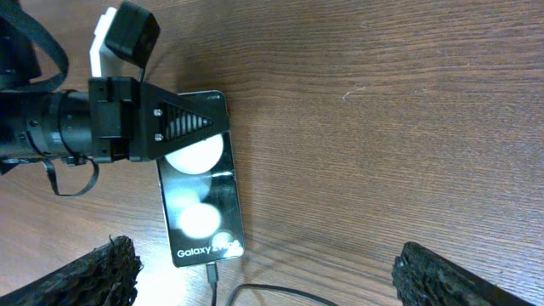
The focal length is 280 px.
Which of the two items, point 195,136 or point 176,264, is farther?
point 176,264

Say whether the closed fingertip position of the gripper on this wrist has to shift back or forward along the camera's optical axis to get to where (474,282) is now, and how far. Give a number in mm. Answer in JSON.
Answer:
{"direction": "back", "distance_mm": 30}

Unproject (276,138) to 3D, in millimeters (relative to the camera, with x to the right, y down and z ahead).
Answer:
(7, -13, 258)

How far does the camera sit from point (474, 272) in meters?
0.191

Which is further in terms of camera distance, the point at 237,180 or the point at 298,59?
the point at 237,180

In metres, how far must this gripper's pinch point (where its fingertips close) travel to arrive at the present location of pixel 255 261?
0.195

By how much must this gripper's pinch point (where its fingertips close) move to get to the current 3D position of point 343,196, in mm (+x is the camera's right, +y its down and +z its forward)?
(62, 3, 136)

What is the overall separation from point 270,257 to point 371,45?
0.208 m

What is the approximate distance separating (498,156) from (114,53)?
0.295 meters

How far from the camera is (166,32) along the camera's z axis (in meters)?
0.319

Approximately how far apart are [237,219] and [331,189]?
9.8cm

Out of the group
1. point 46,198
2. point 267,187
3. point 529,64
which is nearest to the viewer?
point 529,64

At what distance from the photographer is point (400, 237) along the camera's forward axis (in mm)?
212

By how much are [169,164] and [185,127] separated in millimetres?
50

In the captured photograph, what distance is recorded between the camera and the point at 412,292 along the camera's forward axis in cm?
8.5

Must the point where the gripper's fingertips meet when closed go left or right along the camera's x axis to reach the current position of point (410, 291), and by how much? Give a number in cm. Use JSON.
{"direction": "right", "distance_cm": 4.5}

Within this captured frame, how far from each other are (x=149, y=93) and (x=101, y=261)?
17.1 cm

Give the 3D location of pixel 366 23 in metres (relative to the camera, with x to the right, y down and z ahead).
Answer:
(0.077, -0.102, 0.217)

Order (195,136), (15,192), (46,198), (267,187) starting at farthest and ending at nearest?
(15,192) → (46,198) → (267,187) → (195,136)

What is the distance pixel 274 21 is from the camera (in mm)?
254

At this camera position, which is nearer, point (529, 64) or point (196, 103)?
point (529, 64)

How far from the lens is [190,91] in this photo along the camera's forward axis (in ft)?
0.998

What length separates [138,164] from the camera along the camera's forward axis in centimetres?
35.0

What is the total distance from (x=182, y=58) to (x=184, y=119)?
105 millimetres

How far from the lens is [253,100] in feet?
0.878

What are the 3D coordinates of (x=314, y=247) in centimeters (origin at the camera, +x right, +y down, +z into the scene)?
(4.0, 8.5, 24.5)

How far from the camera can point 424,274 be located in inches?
3.12
